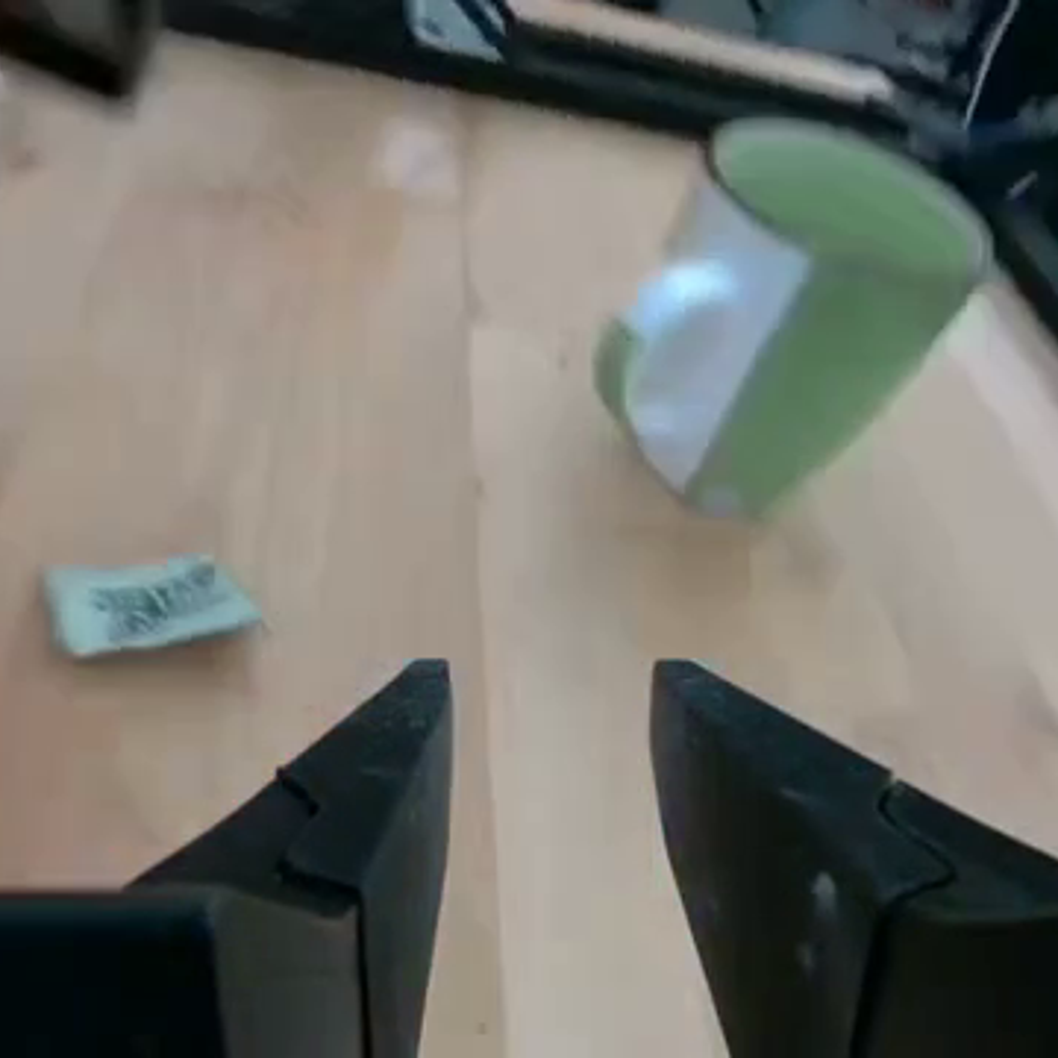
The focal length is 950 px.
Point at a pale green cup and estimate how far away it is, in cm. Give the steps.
Pixel: (774, 336)
Endpoints: (662, 472), (886, 152)
Size in pixels = √((886 - 662)² + (472 - 152)²) = 391 px
True size ≈ 11.8 cm
Depth = focal length × true size / size in pixels = 950 × 11.8 / 391 = 28.7 cm
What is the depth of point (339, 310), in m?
0.360
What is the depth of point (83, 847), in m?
0.210
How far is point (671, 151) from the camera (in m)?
0.519
